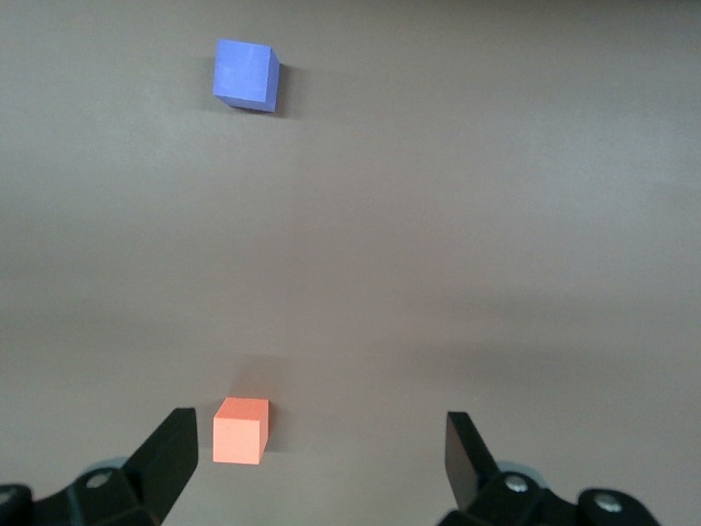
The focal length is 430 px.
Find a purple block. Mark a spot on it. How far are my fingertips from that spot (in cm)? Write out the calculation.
Where the fingertips would meet: at (325, 419), depth: about 16.4 cm
Purple block: at (245, 75), depth: about 47.1 cm
Ahead = object depth - fingertip depth = 47.1 - 16.4 = 30.7 cm
Right of the fingertips: about -10.9 cm
Down from the fingertips: about -27.2 cm
Straight-line distance = sqrt(ahead^2 + right^2 + down^2) = sqrt(30.7^2 + (-10.9)^2 + (-27.2)^2) = 42.4 cm
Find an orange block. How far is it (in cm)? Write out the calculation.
Pixel: (241, 431)
Edge pixels: (239, 464), (242, 398)
Span in pixels = sqrt((242 - 239)^2 + (464 - 398)^2) = 66 px
Physical span: about 8.4 cm
Depth = focal length * physical span / span in pixels = 430 * 8.4 / 66 = 54.7 cm
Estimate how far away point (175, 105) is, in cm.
53.4
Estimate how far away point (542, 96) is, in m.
0.537
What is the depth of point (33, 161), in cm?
54.2
